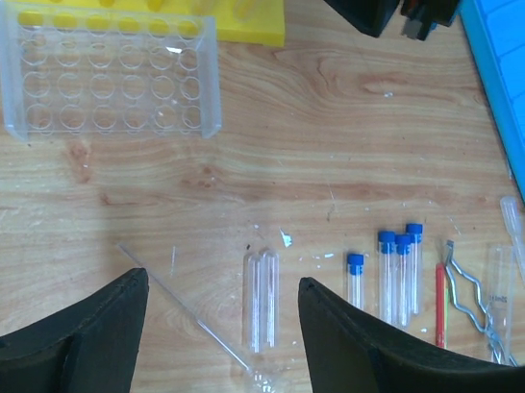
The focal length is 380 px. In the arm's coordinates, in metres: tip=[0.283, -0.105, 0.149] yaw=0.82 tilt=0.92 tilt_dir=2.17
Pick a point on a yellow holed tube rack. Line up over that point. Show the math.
Yellow holed tube rack: pixel (248, 21)
Spot straight below the gripper: (173, 260)
Offset right in the image ≈ 0.049 m
Offset up in the image ≈ 0.179 m
Image right, in the arm's axes = (cos(yaw), sin(yaw)) = (cos(0.82), sin(0.82)) = (0.682, 0.731)
Image up, in the arm's axes = (-sin(yaw), cos(yaw)) = (-0.731, 0.682)
Move = offset right × image right + offset up × image up = 0.049 × (0.682, 0.731) + 0.179 × (-0.731, 0.682) = (-0.097, 0.158) m
Goal = tip + move = (0.283, -0.105) + (-0.097, 0.158) = (0.186, 0.053) m
Length of the move = √((-0.097)² + 0.158²) = 0.185 m
Already lined up (within 0.02 m)? 0.185 ≥ 0.02, so no
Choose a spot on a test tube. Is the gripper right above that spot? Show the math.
Test tube: pixel (412, 228)
Spot straight below the gripper: (173, 260)
Offset right in the image ≈ 0.212 m
Offset up in the image ≈ 0.029 m
Image right, in the arm's axes = (cos(yaw), sin(yaw)) = (cos(0.82), sin(0.82)) = (0.682, 0.731)
Image up, in the arm's axes = (-sin(yaw), cos(yaw)) = (-0.731, 0.682)
Move = offset right × image right + offset up × image up = 0.212 × (0.682, 0.731) + 0.029 × (-0.731, 0.682) = (0.123, 0.175) m
Goal = tip + move = (0.283, -0.105) + (0.123, 0.175) = (0.406, 0.070) m
Length of the move = √(0.123² + 0.175²) = 0.214 m
Lined up (within 0.02 m)? 0.214 ≥ 0.02, so no
